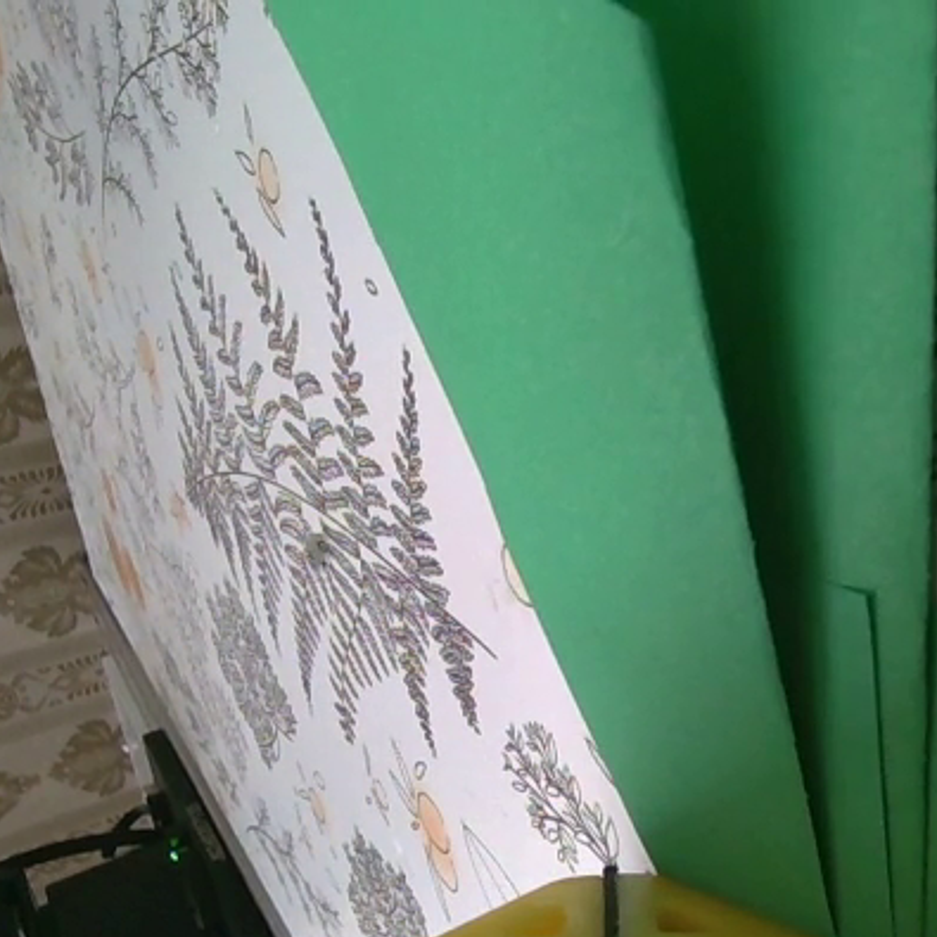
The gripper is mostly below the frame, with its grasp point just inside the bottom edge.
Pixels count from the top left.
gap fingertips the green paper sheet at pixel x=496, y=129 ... 73 mm
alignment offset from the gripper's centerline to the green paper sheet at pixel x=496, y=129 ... left 9 mm and up 72 mm
